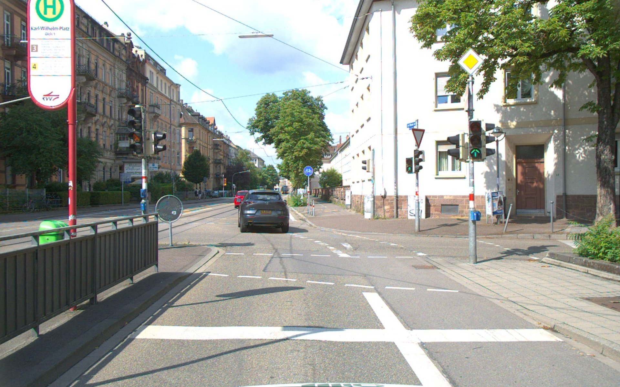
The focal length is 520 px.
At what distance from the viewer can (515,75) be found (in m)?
18.5

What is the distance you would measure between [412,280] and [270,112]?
177 feet

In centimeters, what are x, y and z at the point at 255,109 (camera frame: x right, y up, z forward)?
(-752, 962, 6535)

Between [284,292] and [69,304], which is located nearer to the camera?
[69,304]

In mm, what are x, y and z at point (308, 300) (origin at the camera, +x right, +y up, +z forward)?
(-87, -1487, 7409)

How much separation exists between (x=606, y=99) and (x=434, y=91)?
7874 mm

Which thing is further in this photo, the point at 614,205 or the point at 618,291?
the point at 614,205

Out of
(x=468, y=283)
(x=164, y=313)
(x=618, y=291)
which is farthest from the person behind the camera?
(x=468, y=283)

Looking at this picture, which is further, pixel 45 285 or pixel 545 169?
pixel 545 169

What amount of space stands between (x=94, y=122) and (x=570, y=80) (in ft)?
163

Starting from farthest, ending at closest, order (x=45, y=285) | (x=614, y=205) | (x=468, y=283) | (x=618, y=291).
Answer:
1. (x=614, y=205)
2. (x=468, y=283)
3. (x=618, y=291)
4. (x=45, y=285)

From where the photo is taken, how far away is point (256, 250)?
524 inches

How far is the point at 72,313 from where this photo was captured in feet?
19.4

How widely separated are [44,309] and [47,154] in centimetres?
3466

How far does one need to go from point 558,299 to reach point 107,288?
626 cm

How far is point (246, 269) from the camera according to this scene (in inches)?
403

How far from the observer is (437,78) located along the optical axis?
79.8 feet

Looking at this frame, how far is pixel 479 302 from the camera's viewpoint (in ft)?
24.5

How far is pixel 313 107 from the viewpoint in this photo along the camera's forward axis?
2532 inches

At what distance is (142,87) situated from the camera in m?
75.2

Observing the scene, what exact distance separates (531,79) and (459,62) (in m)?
9.13

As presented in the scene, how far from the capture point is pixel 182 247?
43.8ft

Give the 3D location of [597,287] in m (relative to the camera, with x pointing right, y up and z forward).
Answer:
(4.47, -1.47, 8.24)
